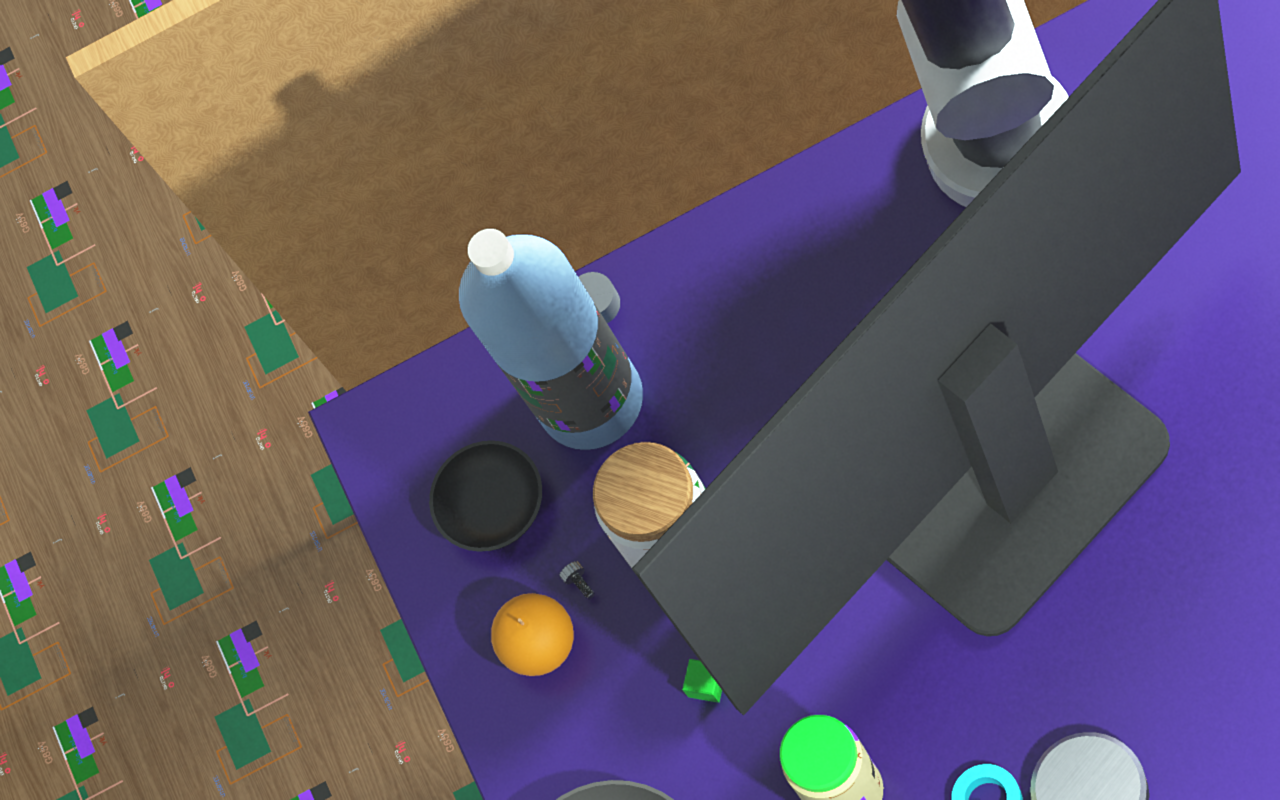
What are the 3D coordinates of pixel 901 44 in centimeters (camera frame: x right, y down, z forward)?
(23.8, -32.4, 298.9)

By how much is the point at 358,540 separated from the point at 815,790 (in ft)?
3.551

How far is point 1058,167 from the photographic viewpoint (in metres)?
2.205

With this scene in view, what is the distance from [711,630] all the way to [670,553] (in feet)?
0.514

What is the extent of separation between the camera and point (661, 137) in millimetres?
2945

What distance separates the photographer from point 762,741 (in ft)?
8.247

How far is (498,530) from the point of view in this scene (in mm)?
2620

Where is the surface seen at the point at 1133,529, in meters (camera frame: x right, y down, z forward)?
(0.377, 0.099, 2.507)

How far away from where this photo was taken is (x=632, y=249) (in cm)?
268.5

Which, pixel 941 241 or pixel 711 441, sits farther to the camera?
pixel 711 441

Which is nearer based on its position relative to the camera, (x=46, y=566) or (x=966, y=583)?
(x=966, y=583)

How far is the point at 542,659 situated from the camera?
252.9cm

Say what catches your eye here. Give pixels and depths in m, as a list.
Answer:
- jar [828, 762]: 2.366 m
- bowl [485, 496]: 2.633 m

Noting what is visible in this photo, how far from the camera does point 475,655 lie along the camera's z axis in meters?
2.591

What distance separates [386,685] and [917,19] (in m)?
1.169

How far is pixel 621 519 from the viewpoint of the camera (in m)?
2.473

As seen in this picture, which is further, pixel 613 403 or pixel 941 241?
pixel 613 403

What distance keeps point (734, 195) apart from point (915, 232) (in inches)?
6.11
